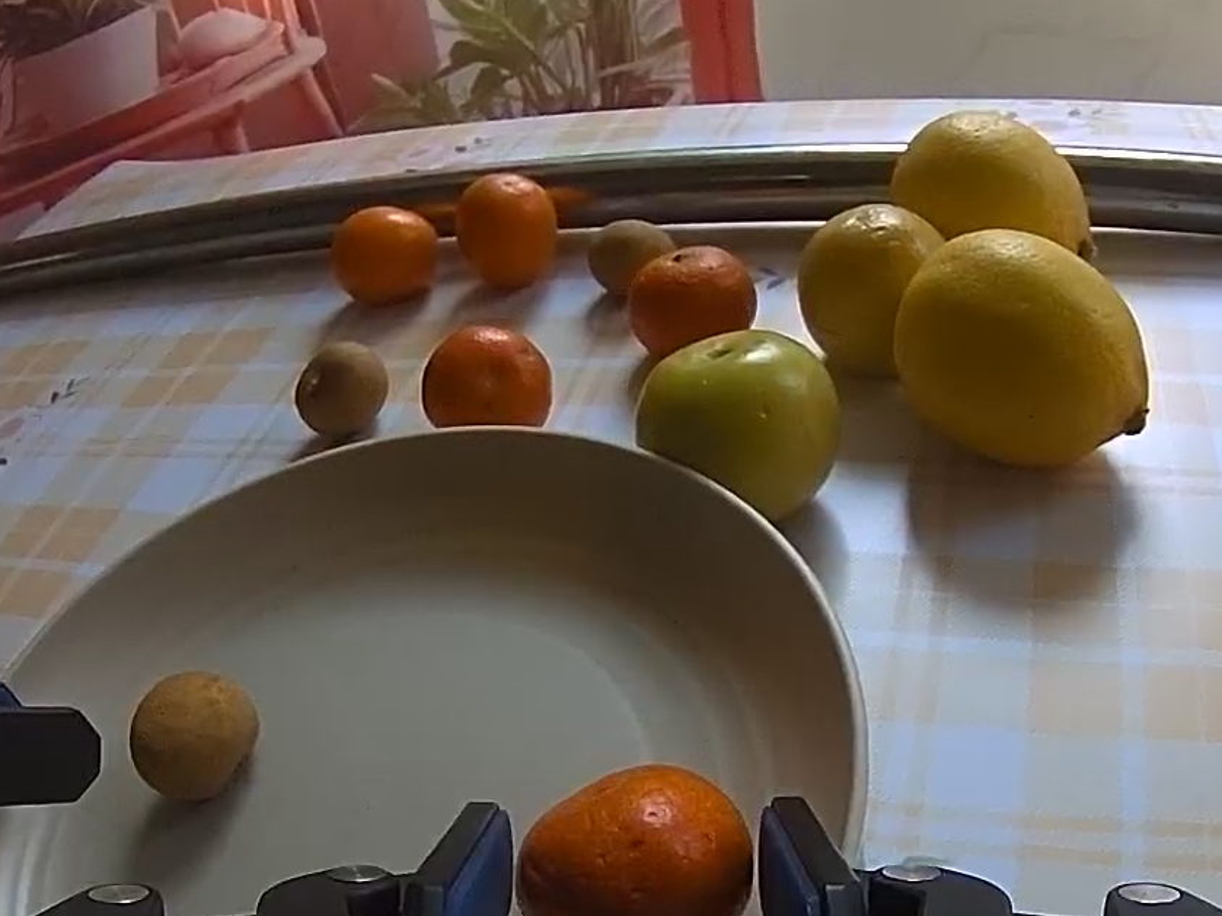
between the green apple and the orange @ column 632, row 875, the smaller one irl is the orange.
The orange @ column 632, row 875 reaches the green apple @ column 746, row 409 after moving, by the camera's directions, 2 centimeters right, 7 centimeters up and 11 centimeters forward.
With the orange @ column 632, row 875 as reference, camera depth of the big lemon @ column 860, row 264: farther.
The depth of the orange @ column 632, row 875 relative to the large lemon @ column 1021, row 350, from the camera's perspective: closer.
